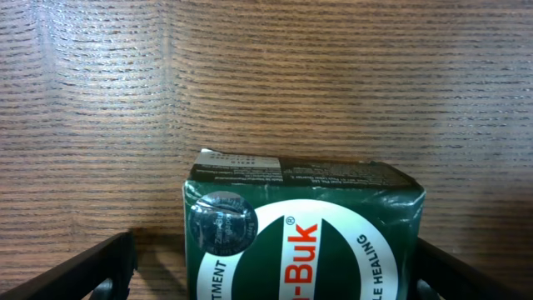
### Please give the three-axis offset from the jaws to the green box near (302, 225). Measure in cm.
1.1 cm to the right, 2.2 cm up and 1.4 cm back

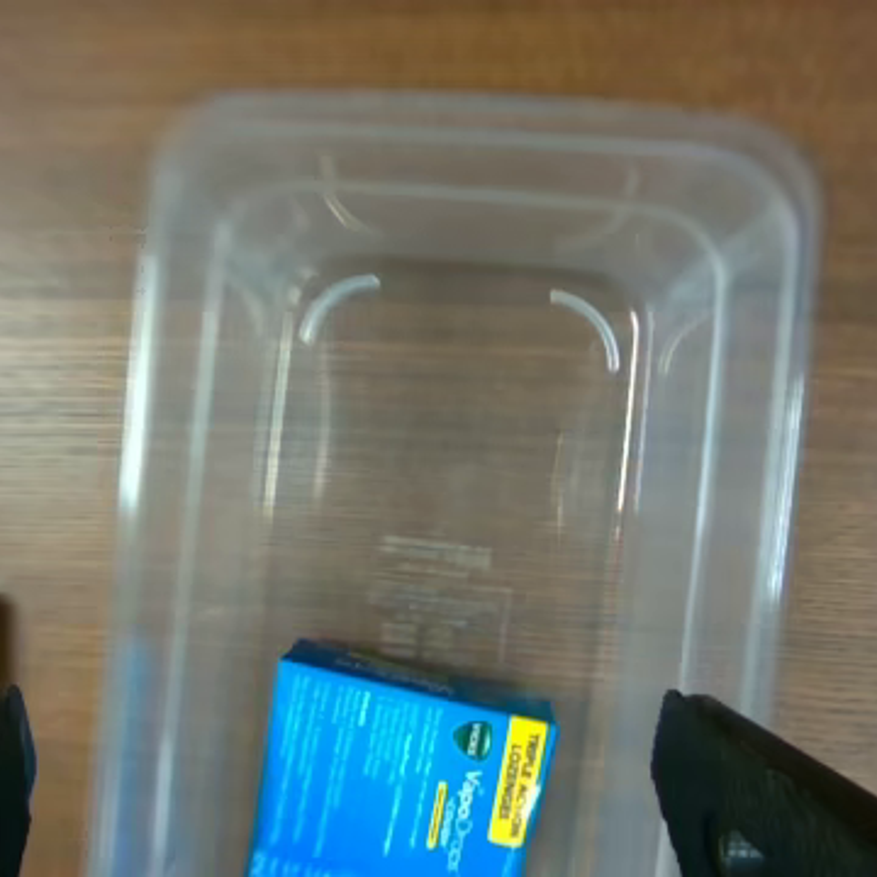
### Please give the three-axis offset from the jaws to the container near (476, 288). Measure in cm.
3.5 cm to the right, 0.9 cm up and 17.6 cm forward

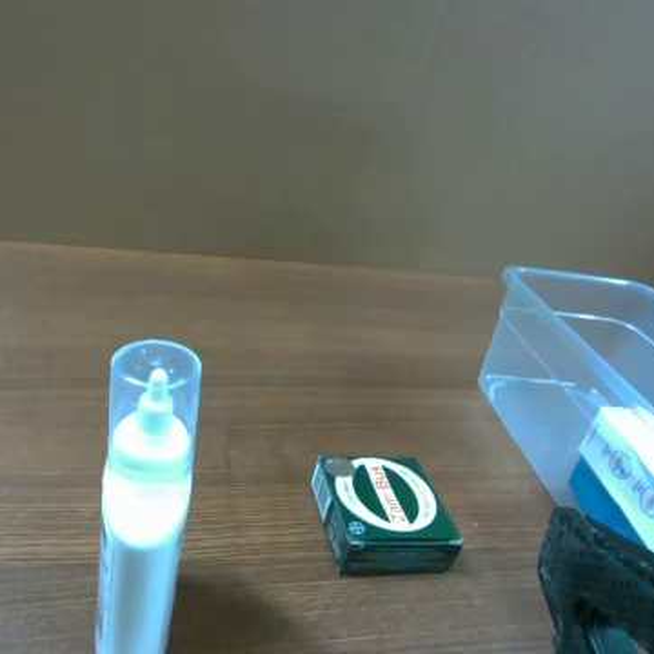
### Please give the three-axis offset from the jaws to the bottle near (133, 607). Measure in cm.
4.2 cm to the left, 9.9 cm down and 6.6 cm forward

